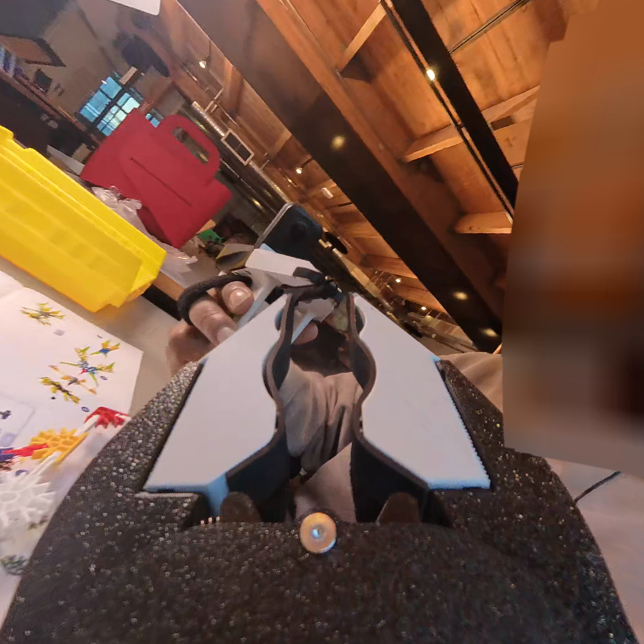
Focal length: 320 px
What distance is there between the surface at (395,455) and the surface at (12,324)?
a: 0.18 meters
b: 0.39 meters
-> b: 0.39 meters
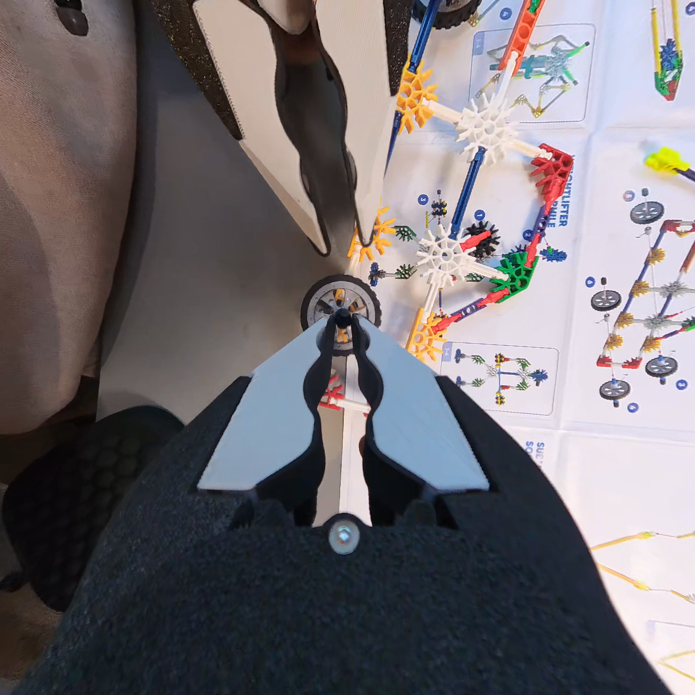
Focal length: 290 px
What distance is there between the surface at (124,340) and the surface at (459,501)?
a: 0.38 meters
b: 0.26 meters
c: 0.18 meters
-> b: 0.26 meters
